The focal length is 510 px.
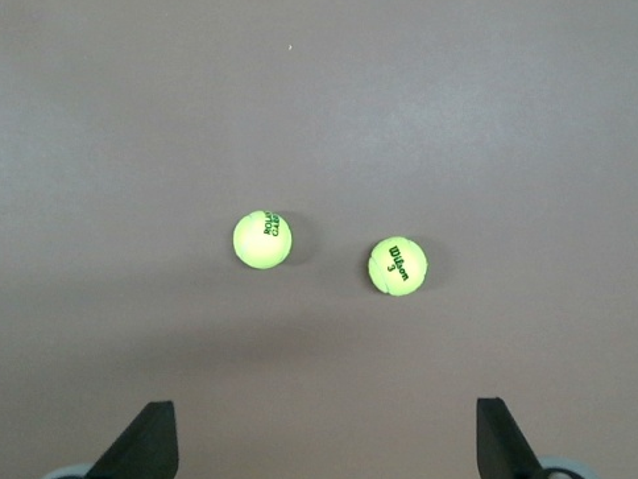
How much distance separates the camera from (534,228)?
616 millimetres

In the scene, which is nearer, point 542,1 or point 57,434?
point 542,1

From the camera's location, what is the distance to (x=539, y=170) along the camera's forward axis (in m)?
0.608

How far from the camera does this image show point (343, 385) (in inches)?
25.79

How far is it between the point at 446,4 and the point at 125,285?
1.722ft

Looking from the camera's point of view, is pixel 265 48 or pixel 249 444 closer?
pixel 265 48

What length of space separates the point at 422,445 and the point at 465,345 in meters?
0.143

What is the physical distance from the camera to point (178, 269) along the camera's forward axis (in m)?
0.653

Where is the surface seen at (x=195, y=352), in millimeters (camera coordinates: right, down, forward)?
(-154, 143, 663)

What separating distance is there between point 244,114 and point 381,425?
0.428 meters

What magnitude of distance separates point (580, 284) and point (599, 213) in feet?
0.303

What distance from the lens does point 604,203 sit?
1.988 feet

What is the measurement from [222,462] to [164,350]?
0.164 meters

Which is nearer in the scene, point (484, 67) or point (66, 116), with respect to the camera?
point (484, 67)

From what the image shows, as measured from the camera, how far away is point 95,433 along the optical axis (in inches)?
26.91

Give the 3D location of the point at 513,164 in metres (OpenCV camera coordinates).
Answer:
(0.240, -0.093, 0.609)

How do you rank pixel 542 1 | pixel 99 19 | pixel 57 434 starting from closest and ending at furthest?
pixel 542 1 < pixel 99 19 < pixel 57 434

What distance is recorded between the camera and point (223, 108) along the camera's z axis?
628 millimetres

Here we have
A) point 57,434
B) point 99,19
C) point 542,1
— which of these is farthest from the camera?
point 57,434

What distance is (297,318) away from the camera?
650 mm

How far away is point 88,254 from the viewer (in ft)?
2.162

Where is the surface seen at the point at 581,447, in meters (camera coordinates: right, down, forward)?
(0.342, 0.271, 0.642)

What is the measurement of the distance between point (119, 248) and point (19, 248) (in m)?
0.126
